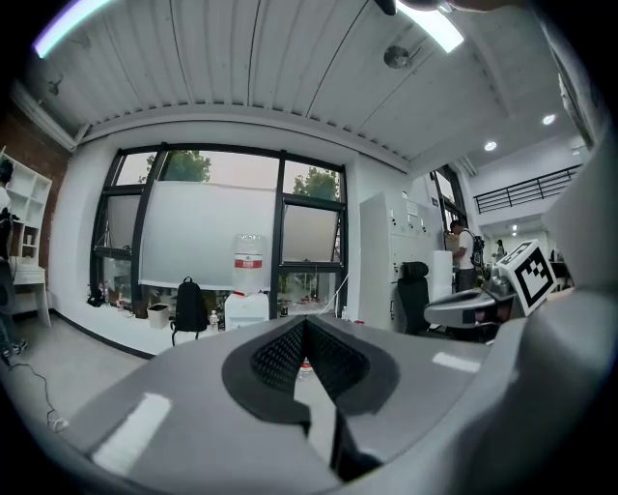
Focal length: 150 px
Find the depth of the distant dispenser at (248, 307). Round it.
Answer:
0.9m.
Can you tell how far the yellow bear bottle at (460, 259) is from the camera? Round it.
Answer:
Not in frame.
